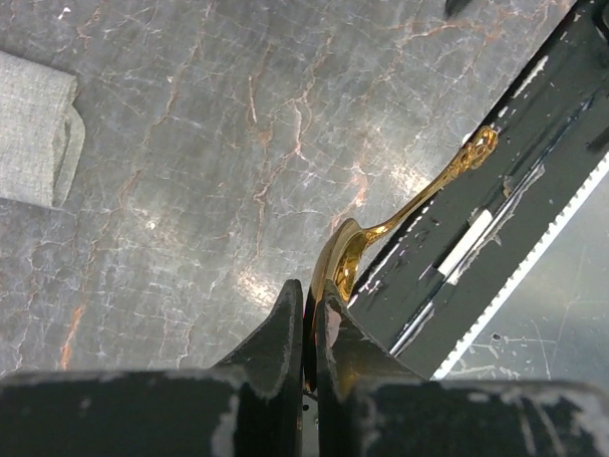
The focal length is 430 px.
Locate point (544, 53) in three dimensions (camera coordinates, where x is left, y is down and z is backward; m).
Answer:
(-0.208, -0.151, -0.368)

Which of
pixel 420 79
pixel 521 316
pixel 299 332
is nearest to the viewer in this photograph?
pixel 299 332

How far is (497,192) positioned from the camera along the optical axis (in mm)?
383

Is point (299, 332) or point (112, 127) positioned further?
point (112, 127)

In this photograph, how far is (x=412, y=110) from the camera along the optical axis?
351 mm

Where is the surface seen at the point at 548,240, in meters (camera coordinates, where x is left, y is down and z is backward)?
(-0.232, 0.012, -0.403)

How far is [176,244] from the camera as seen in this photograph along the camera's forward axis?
33.2 centimetres

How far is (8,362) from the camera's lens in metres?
0.323

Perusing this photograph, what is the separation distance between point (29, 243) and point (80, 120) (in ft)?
0.312

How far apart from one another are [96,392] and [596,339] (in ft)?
1.734

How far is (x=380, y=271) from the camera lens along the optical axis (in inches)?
14.71

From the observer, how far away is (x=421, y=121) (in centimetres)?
35.5

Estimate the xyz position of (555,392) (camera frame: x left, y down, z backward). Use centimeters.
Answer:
(-1.9, 1.2, -3.2)

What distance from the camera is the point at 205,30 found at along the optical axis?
0.306 m

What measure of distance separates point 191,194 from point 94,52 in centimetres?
11.3

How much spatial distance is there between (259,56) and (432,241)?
0.687 feet

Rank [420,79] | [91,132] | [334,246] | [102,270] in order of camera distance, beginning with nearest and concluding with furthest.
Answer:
[334,246], [91,132], [102,270], [420,79]

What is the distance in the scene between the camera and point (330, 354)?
8.2cm

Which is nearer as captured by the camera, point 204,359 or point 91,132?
point 91,132

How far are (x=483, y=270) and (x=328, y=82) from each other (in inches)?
8.58

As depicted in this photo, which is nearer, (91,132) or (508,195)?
(91,132)

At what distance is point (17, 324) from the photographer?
319 mm

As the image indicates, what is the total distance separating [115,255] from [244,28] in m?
0.190
